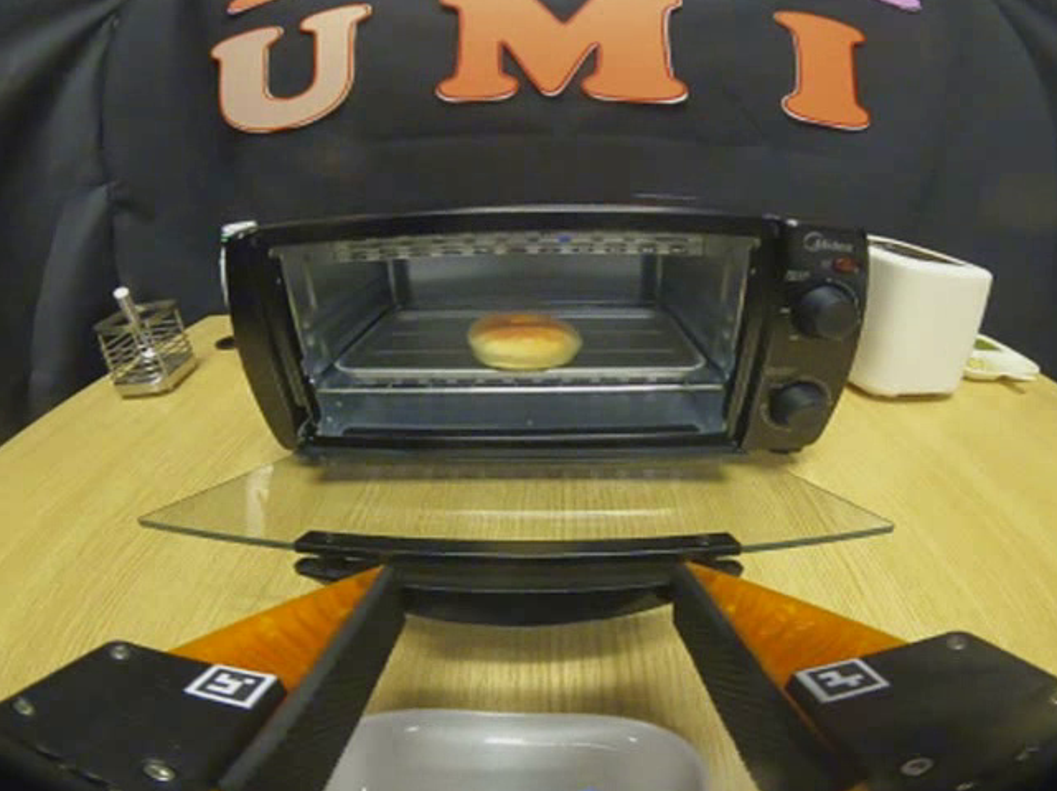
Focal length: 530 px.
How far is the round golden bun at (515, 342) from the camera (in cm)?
32.7
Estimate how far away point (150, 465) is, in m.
0.334
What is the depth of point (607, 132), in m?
0.758
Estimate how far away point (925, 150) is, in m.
0.696
